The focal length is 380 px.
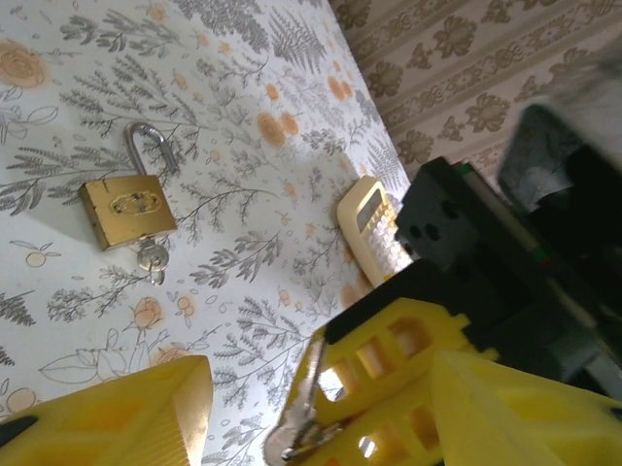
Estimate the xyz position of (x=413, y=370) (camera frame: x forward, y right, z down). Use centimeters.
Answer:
(10.0, 2.6, 3.6)

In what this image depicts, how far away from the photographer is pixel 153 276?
0.240m

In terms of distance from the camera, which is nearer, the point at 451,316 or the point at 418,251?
the point at 451,316

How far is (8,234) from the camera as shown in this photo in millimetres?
186

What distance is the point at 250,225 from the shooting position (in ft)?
1.067

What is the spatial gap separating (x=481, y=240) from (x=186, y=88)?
0.946 ft

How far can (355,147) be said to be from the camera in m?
0.552

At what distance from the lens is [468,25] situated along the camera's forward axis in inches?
24.65

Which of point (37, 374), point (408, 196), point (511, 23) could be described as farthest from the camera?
point (511, 23)

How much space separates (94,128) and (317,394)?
0.742 feet

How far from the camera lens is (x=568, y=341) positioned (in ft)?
0.316

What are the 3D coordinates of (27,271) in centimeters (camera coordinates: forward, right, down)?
(18.7, -14.3, 1.9)

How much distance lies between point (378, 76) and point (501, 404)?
2.420 feet

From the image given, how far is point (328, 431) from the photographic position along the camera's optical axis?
0.101 meters

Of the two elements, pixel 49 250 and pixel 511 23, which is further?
pixel 511 23

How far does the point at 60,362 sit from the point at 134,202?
3.70 inches

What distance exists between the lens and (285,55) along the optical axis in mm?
475
